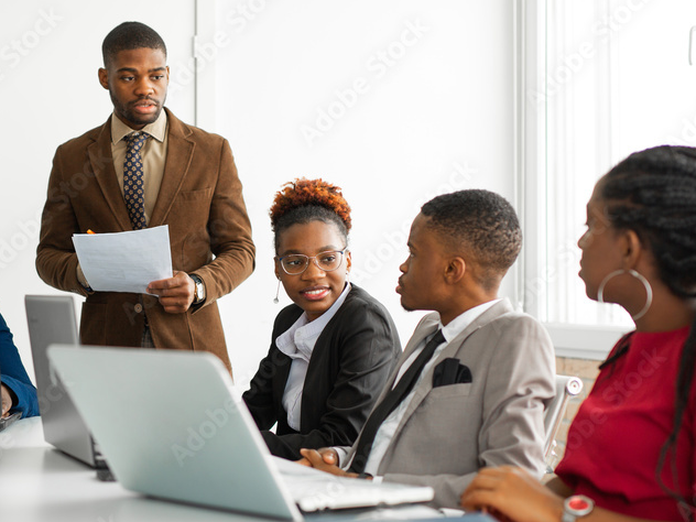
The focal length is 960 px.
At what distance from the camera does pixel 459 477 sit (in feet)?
4.82

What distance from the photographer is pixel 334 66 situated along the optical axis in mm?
3983

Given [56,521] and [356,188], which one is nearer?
[56,521]

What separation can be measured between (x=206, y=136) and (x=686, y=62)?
69.5 inches

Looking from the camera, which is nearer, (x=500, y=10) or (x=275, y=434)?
(x=275, y=434)

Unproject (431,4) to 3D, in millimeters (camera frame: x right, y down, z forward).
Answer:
(356, -1102, 4139)

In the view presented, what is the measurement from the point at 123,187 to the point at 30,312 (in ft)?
3.45

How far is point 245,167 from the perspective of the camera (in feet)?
12.5

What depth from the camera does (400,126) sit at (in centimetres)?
410

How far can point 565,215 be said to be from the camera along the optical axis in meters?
4.04

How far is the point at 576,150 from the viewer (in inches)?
157

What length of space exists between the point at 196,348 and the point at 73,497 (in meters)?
1.28

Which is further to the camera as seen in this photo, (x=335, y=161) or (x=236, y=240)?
(x=335, y=161)

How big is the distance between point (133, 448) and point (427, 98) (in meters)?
3.20

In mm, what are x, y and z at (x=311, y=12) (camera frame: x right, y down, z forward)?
(-153, -1026, 3941)

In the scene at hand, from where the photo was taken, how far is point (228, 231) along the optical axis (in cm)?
262

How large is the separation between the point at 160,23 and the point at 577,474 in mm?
2850

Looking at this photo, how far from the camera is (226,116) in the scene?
3795mm

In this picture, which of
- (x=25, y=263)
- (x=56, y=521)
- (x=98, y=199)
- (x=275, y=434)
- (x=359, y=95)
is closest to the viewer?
(x=56, y=521)

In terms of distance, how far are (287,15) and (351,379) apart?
225cm

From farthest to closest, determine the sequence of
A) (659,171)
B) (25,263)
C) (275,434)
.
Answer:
(25,263) → (275,434) → (659,171)

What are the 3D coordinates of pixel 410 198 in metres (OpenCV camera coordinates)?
(0.26, -0.27, 4.11)

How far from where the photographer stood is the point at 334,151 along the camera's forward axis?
3983 mm
